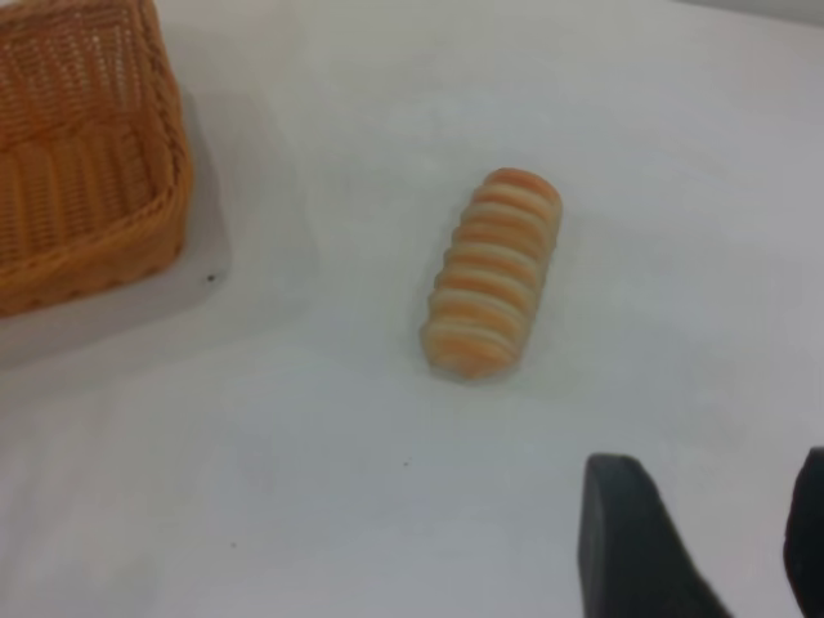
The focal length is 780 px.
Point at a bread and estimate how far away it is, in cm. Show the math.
Pixel: (492, 272)
Endpoints: (462, 377), (521, 170)
Apparent size = sqrt((521 - 462)**2 + (377 - 170)**2) = 215 px
Physical size ~ 14.0 cm
Depth = focal length * physical size / apparent size = 780 * 14.0 / 215 = 50.8 cm
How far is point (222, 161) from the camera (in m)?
0.560
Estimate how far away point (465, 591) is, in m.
0.421
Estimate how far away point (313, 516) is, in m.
0.440
